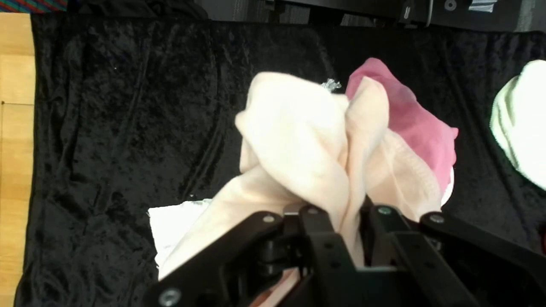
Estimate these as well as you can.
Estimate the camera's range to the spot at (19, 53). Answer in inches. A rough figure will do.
Around 19 inches
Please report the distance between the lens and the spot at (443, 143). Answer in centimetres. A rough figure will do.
Around 38 centimetres
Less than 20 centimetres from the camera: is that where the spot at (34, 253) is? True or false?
False
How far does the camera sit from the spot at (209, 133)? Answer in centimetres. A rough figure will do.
Around 48 centimetres
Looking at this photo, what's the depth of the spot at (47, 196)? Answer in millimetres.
Around 485 millimetres
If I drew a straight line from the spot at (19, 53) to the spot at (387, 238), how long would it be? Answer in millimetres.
Around 614 millimetres
